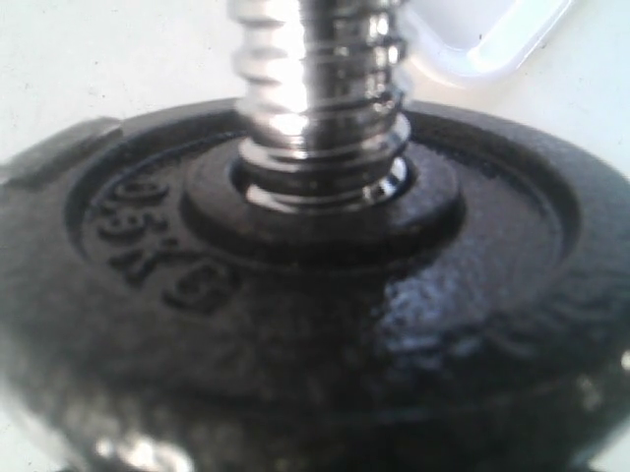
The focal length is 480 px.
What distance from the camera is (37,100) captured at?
7.70 inches

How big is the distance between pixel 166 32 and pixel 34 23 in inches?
2.01

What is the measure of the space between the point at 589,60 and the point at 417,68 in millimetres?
91

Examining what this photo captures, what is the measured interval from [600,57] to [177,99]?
0.677ft

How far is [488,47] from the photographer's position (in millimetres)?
231

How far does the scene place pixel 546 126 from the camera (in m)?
0.237

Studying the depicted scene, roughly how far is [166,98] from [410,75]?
0.361 feet

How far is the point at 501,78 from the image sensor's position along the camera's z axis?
0.768ft

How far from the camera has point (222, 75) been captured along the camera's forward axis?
0.210m

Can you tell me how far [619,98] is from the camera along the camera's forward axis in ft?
0.802

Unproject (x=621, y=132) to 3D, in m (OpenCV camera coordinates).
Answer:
(0.153, -0.041, 0.243)

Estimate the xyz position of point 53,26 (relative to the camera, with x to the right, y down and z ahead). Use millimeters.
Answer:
(-105, -76, 199)

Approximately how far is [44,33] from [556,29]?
0.233m

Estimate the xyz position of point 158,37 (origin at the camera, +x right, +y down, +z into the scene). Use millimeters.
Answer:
(-65, -75, 207)

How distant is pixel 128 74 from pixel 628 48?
0.242 metres

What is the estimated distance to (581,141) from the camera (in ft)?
0.787

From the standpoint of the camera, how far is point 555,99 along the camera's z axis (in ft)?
0.784

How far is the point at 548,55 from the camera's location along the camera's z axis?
24.0cm
